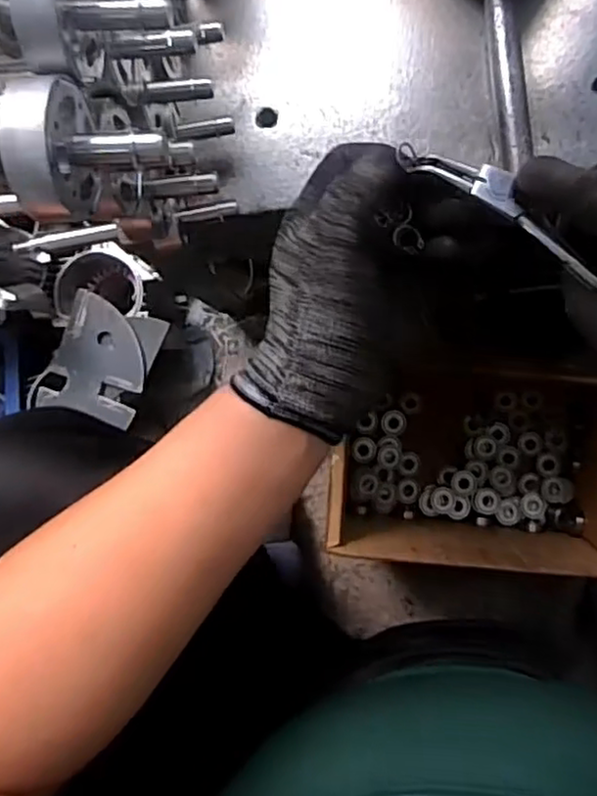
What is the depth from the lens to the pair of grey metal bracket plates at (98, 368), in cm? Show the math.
Edge pixels: (86, 289), (38, 408)
Real size across the view ≈ 13.6 cm
Size in pixels = √((86 - 38)² + (408 - 289)²) = 128 px
Focal length ≈ 670 px
Depth = focal length · real size / size in pixels = 670 · 13.6 / 128 = 71.2 cm
